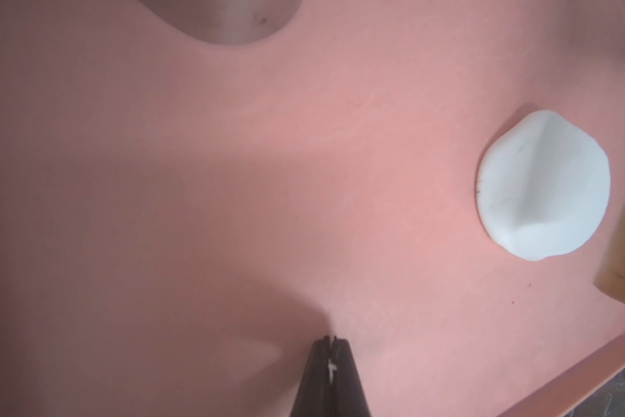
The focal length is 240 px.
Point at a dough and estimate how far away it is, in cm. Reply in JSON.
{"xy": [544, 172], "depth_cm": 12.9}
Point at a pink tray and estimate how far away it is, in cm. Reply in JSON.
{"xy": [231, 205], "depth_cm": 8.0}
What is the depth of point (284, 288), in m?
0.089
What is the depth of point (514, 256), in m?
0.136
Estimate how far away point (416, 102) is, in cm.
10.2
